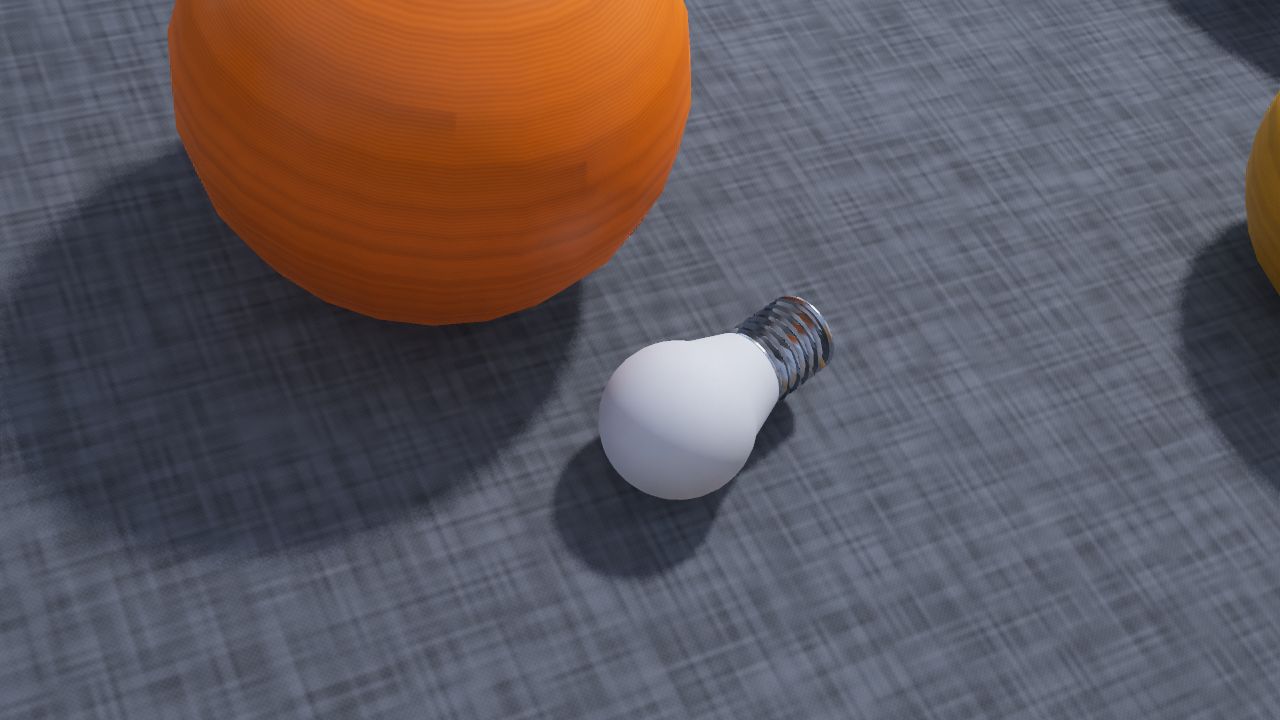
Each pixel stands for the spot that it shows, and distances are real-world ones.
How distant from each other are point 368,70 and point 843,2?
0.498 feet

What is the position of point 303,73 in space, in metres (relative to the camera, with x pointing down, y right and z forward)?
(-0.038, -0.044, 0.211)

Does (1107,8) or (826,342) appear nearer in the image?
(826,342)

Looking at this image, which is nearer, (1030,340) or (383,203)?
(383,203)

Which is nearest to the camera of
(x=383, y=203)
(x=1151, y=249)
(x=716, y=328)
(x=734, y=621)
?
(x=383, y=203)

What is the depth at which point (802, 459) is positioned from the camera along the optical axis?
0.854ft

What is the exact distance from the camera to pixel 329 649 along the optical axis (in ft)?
0.740

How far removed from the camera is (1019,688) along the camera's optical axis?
0.241 metres

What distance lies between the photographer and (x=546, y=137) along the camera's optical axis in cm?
21.7

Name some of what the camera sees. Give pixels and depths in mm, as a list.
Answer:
- bulb (707,399): 234 mm

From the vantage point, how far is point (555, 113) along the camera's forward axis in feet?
0.710

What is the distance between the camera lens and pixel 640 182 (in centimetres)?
23.3

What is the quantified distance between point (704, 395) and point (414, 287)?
0.045m

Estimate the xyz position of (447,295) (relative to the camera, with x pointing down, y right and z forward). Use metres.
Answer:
(-0.009, -0.028, 0.231)

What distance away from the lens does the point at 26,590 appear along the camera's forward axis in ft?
0.732

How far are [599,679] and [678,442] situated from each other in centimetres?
3.6

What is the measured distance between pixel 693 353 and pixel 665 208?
0.057 m

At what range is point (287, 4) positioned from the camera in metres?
0.212
